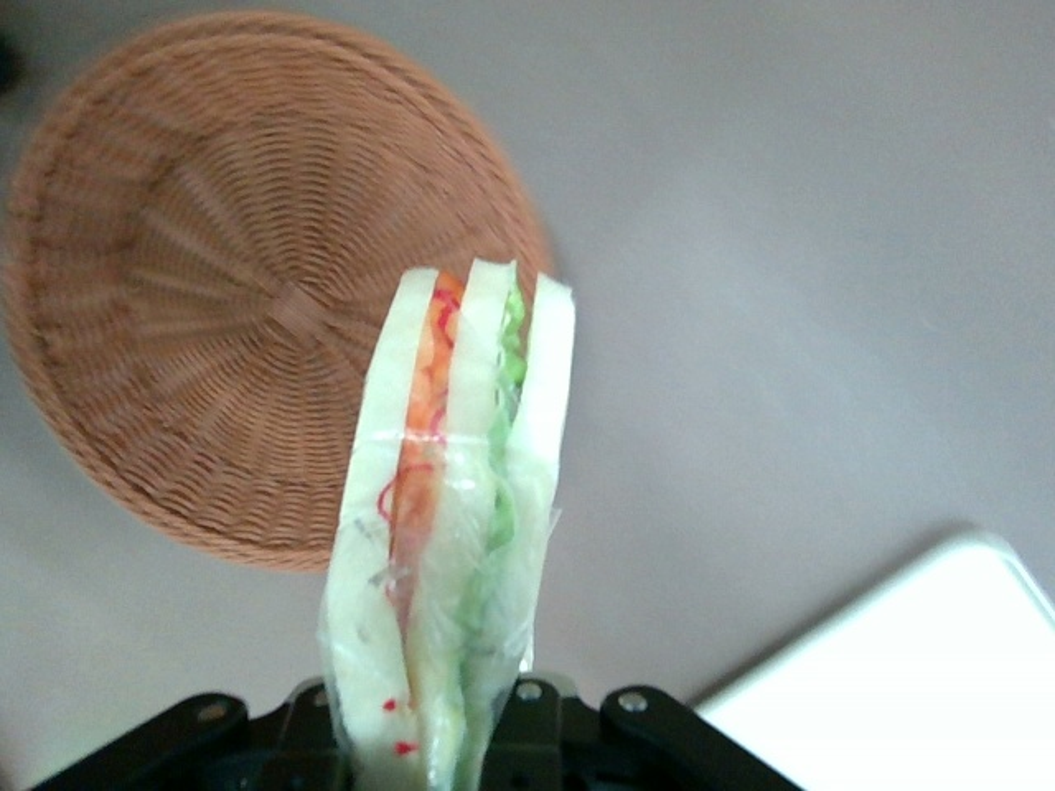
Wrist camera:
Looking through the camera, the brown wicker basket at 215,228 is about 0.361 m away.
